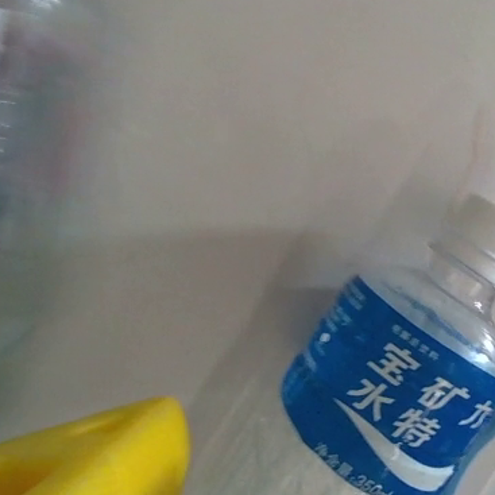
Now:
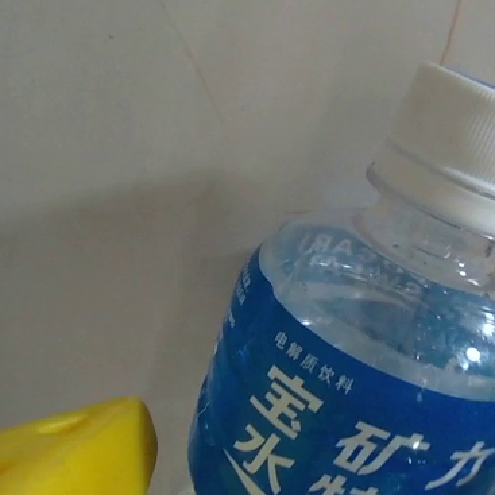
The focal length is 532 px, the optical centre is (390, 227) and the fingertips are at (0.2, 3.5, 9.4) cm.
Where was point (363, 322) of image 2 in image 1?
[441, 324]
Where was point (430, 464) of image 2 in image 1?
[465, 409]
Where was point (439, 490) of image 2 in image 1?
[463, 427]
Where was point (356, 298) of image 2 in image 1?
[436, 311]
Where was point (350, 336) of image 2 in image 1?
[436, 330]
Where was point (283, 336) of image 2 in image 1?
[398, 326]
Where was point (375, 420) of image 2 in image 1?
[447, 376]
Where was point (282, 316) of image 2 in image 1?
[396, 316]
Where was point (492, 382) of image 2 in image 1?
out of view
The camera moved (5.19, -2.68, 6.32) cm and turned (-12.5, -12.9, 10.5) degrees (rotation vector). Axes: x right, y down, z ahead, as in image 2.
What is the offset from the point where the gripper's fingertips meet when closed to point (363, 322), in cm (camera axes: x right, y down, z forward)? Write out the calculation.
In image 1: (441, 324)
Lens distortion: small
With the camera's turn undone = (441, 324) rotated by (12.5, 12.9, -10.5) degrees = (572, 186)
Disparity in x = 572 - 363 = 209 px
Pixels from centre = 572 - 390 = 182 px
Depth = (focal length · move right - pixels from centre · move ahead) / disparity = (532 · 5.19 - 182 · 6.32) / 209 = (2761.08 - 1150.24) / 209 = 1610.84 / 209 = 7.7 cm
Right of the camera = (x - centre x) · depth / focal length = (363 - 390) · 7.7 / 532 = -0.4 cm
Down from the camera = (y - centre y) · depth / focal length = (322 - 227) · 7.7 / 532 = 1.4 cm
Offset = (right, down, depth) - fingertips = (-0.4, 1.4, 7.7) - (0.2, 3.5, 9.4) = (-0.6, -2.1, -1.7) cm
Between the fingers? no
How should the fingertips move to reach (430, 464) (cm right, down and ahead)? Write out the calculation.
In image 1: (465, 409)
Lens distortion: small
With the camera's turn undone = (465, 409) rotated by (12.5, 12.9, -10.5) degrees = (609, 266)
Disparity in y = 266 - 464 = -198 px
Pixels from centre = 266 - 227 = 39 px
Depth = (focal length · move down - pixels from centre · move ahead) / disparity = (532 · (-2.68) - 39 · 6.32) / (-198) = (-1425.76 - 246.48) / (-198) = -1672.24 / (-198) = 8.4 cm
Right of the camera = (x - centre x) · depth / focal length = (430 - 390) · 8.4 / 532 = 0.6 cm
Down from the camera = (y - centre y) · depth / focal length = (464 - 227) · 8.4 / 532 = 3.7 cm
Offset = (right, down, depth) - fingertips = (0.6, 3.7, 8.4) - (0.2, 3.5, 9.4) = (0.4, 0.2, -1.0) cm
Between the fingers? yes
